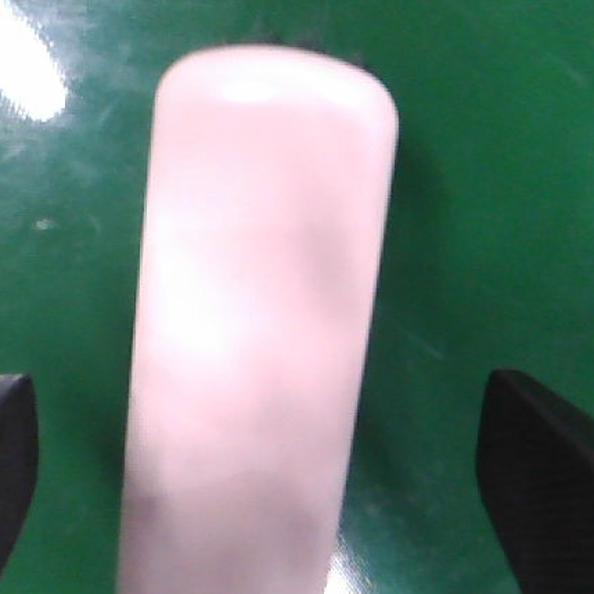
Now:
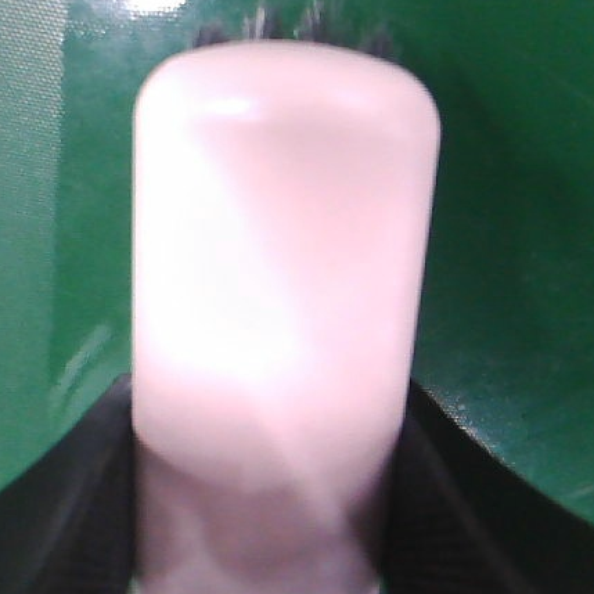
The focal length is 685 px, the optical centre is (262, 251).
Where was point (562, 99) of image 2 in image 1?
[391, 337]
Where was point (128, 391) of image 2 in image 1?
moved
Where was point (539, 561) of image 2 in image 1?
on the gripper
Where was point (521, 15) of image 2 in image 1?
hidden
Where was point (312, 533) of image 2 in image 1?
on the gripper
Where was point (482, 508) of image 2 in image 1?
on the gripper
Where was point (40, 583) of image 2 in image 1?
on the gripper
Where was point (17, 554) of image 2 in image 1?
on the gripper
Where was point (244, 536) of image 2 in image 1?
on the gripper
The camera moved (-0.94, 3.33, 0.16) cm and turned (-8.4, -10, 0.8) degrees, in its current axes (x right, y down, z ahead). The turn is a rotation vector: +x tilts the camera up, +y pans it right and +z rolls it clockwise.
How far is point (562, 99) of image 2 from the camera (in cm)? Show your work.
Match in image 1: (391, 337)
Lens distortion: small
With the camera's turn undone = (391, 337) rotated by (8.4, 10, -0.8) degrees = (520, 235)
Shift in y = 235 − 99 = 136 px
Pixels from centre = 235 − 251 = -16 px
Depth = (focal length × move down − pixels from centre × move ahead) / shift = (685 × 3.33 − (-16) × 0.16) / 136 = (2281.05 − (-2.56)) / 136 = 2283.61 / 136 = 16.8 cm
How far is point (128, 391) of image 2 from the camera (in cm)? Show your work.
Match in image 1: it moved, so can't triangulate
Estimated depth ≈ 11.4 cm
